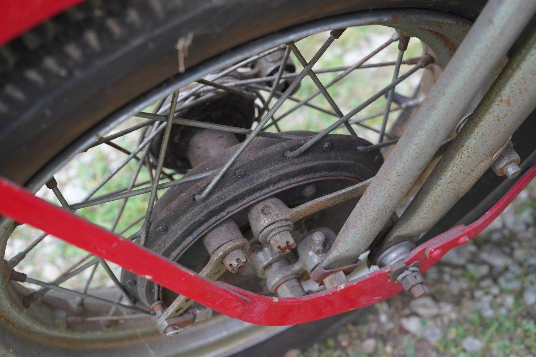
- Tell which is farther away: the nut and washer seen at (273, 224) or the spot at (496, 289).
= spot at (496, 289)
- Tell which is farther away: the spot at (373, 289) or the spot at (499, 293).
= spot at (499, 293)
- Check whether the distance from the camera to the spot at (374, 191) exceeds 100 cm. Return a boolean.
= false
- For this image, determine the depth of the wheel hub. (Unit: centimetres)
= 54.4
